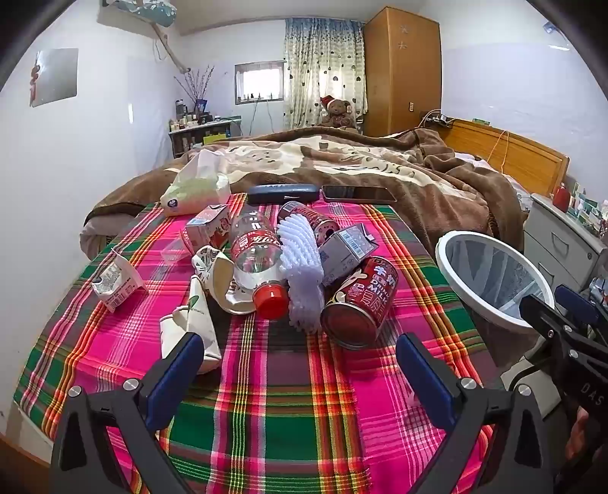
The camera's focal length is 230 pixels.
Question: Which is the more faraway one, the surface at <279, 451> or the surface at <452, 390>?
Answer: Looks like the surface at <279, 451>.

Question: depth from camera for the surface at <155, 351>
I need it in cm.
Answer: Around 18.6 centimeters.

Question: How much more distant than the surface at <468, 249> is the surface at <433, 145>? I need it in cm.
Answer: Approximately 80.4 centimeters.

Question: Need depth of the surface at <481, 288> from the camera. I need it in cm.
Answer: 38.6 centimeters or so.

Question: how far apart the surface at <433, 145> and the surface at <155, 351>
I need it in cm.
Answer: Straight line: 162.6 centimeters.

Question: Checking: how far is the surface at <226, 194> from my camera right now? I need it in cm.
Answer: Close to 45.9 centimeters.

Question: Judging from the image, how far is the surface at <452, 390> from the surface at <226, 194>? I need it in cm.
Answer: They're about 49.1 centimeters apart.

